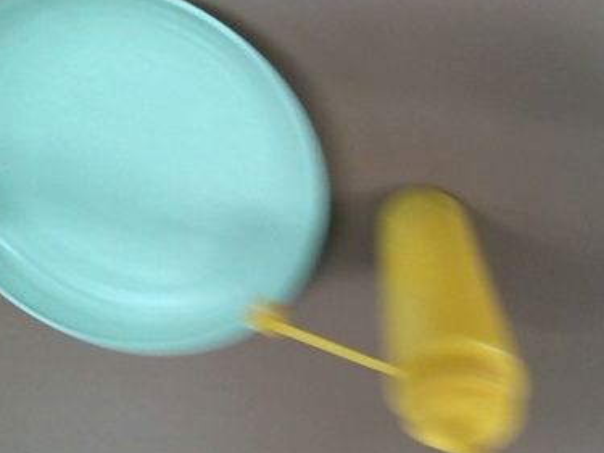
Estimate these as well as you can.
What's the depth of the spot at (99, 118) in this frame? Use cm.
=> 32.8
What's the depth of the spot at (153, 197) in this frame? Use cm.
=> 34.5
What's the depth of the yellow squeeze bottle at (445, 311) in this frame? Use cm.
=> 23.3
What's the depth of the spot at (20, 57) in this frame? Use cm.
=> 31.3
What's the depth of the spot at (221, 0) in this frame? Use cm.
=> 30.3
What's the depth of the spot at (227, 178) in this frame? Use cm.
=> 33.5
